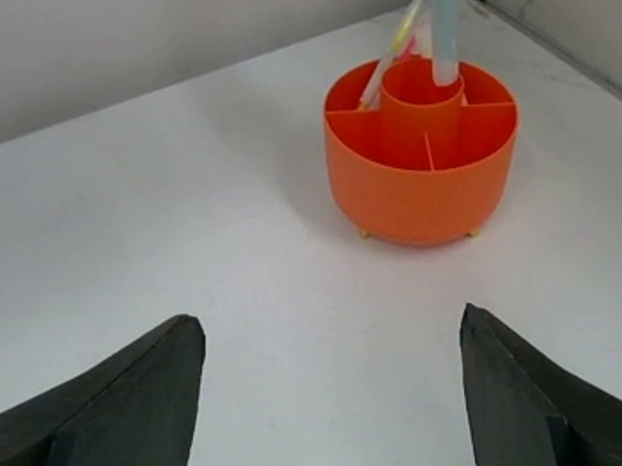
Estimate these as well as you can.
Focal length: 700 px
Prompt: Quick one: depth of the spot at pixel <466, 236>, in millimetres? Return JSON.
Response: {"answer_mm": 565}

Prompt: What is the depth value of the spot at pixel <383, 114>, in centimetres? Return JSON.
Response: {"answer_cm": 50.8}

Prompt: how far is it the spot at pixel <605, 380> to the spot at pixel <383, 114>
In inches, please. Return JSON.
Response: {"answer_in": 9.5}

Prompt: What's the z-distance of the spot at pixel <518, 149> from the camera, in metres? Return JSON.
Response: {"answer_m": 0.634}

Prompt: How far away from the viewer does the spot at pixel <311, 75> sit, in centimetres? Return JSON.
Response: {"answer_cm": 73.3}

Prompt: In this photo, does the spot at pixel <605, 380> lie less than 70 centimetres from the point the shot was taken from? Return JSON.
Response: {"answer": true}

